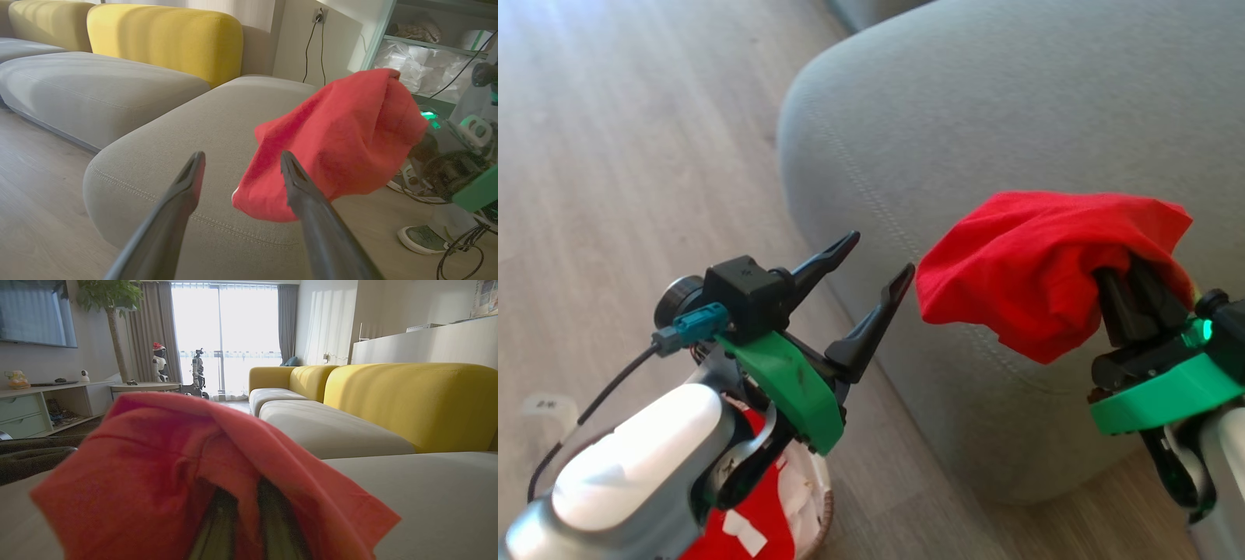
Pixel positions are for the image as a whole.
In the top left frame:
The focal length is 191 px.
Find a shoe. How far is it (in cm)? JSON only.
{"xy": [422, 238], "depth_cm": 66.6}
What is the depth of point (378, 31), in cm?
106.7
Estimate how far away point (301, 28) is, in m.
1.264
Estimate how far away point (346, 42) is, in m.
1.215
